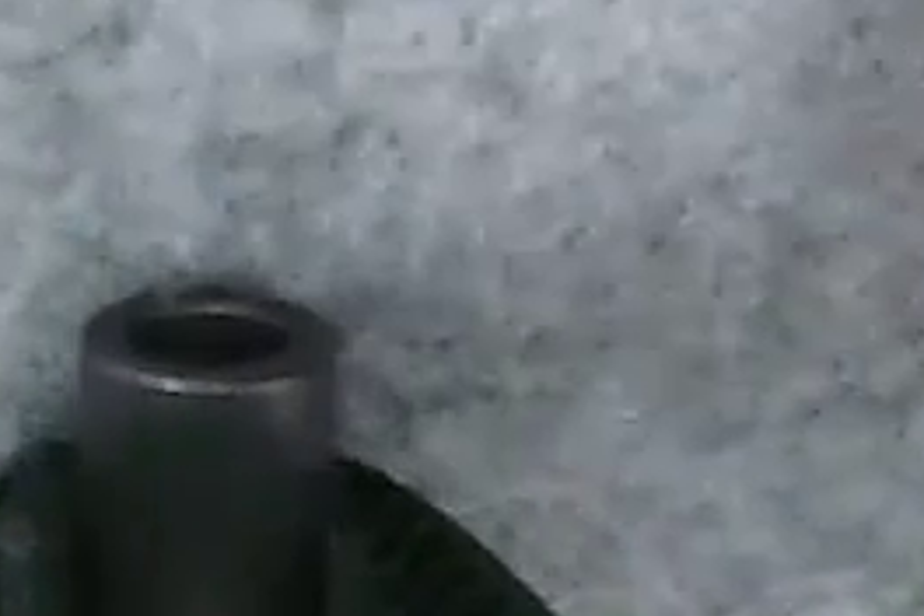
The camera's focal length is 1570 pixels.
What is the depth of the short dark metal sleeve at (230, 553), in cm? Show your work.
True size ≈ 1.7 cm
Edge pixels: (82, 553), (323, 553)
Size in the image = 323 - 82 = 241 px
Distance = focal length · true size / size in the image = 1570 · 1.7 / 241 = 11.1 cm
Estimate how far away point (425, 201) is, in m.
0.115
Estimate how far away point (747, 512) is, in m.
0.122
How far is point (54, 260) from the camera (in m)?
0.116
